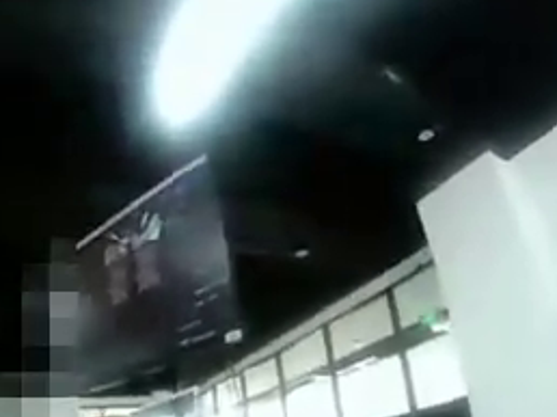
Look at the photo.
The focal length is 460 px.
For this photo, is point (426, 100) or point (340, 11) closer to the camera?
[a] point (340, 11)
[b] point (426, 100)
[a] point (340, 11)
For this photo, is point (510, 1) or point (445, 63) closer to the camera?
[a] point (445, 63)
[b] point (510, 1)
[b] point (510, 1)
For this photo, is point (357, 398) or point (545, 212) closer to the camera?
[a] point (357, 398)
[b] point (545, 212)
[b] point (545, 212)
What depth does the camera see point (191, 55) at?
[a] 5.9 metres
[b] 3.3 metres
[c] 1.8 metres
[c] 1.8 metres
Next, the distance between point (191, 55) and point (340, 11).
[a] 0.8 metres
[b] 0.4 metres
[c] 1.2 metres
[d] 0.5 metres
[a] 0.8 metres
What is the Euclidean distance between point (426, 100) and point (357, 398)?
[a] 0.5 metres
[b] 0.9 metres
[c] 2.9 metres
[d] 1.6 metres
[c] 2.9 metres
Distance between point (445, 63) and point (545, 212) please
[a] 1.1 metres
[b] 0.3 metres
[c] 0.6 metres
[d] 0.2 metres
[a] 1.1 metres
